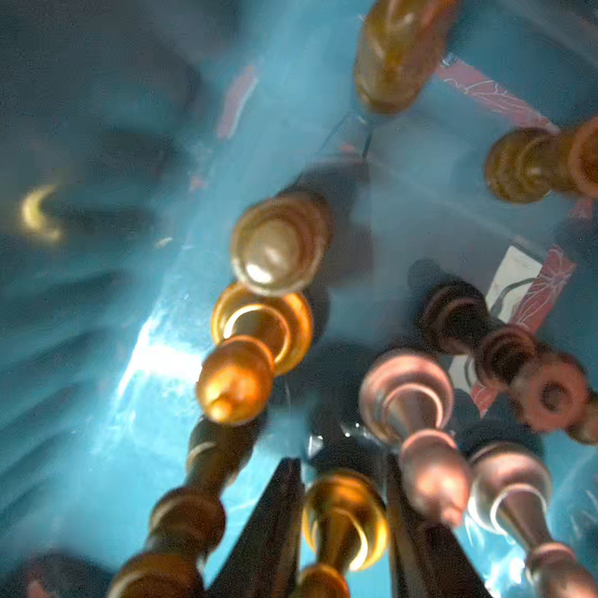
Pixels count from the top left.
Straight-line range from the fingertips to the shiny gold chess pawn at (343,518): 0.011 metres.
